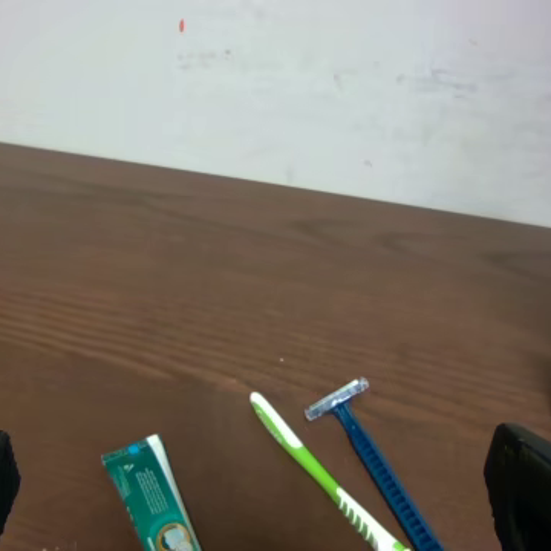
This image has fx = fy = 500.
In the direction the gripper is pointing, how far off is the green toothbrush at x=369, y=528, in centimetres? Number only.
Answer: 9.4
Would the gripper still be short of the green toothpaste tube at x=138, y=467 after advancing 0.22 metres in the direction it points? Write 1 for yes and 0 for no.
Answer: 0
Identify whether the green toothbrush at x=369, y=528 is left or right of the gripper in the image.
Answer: right
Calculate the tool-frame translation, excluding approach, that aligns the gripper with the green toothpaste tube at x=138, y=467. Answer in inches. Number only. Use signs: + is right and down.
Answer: [-2.1, 5.3]
